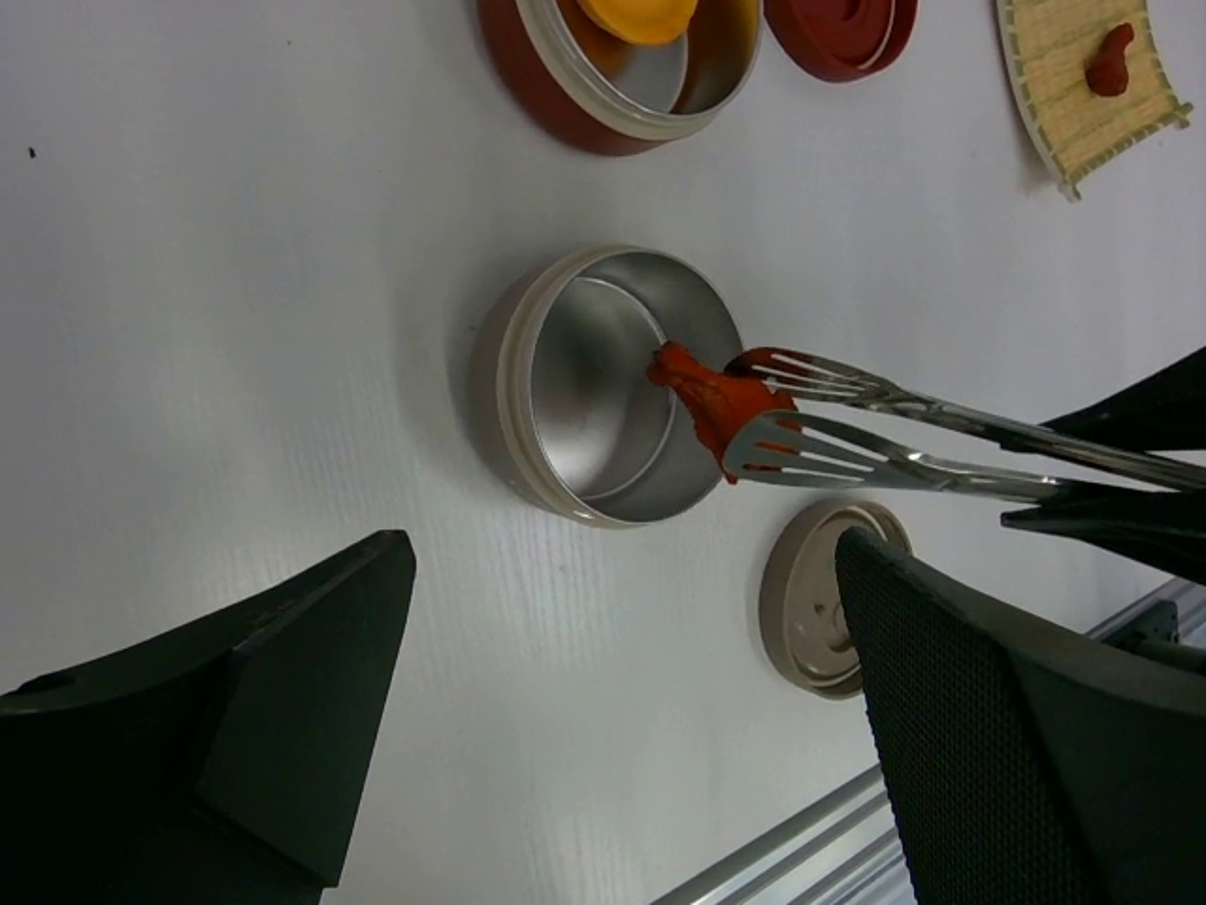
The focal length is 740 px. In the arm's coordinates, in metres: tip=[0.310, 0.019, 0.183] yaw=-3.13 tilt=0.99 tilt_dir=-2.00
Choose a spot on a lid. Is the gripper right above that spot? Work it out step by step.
Lid: pixel (839, 38)
Going straight down, the gripper lands at: (391, 497)
Error right in the picture ≈ 0.246 m
Error up in the picture ≈ 0.245 m
Picture right, in the arm's axes = (cos(yaw), sin(yaw)) = (cos(-3.13), sin(-3.13)) = (-1.000, -0.012)
Picture up, in the arm's axes = (-sin(yaw), cos(yaw)) = (0.012, -1.000)
Move = error right × picture right + error up × picture up = 0.246 × (-1.000, -0.012) + 0.245 × (0.012, -1.000) = (-0.243, -0.248) m
New position = tip + move = (0.310, 0.019) + (-0.243, -0.248) = (0.067, -0.229) m
Distance to move = √((-0.243)² + (-0.248)²) = 0.347 m
Lined up (within 0.02 m)? 0.347 ≥ 0.02, so no
